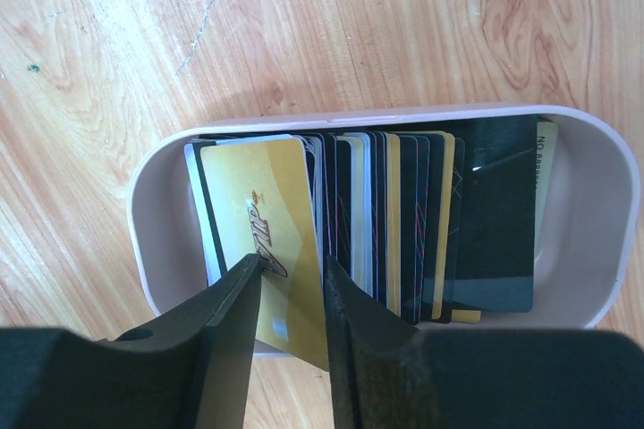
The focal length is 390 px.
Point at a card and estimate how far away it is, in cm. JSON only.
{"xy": [257, 179], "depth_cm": 13.5}
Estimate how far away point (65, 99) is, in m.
0.185
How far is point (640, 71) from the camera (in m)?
0.158
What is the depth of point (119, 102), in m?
0.183
